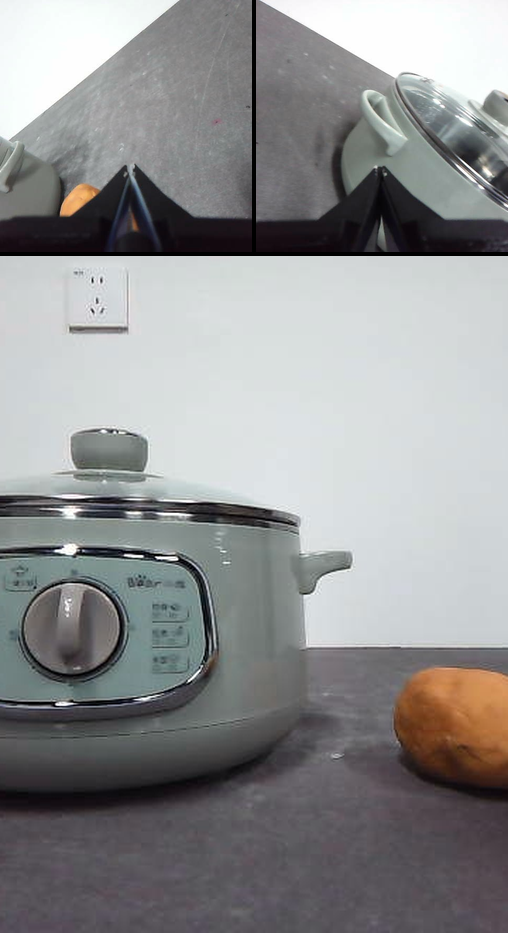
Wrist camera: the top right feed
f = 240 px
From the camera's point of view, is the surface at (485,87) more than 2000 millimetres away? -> Nope.
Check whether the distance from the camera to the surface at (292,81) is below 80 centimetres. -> Yep.
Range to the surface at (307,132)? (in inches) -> It's roughly 13.3 inches from the lens.
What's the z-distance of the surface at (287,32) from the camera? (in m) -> Somewhere near 0.578 metres.
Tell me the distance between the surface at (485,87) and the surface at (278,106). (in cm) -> 82.5 centimetres
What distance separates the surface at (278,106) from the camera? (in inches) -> 13.5 inches or so.
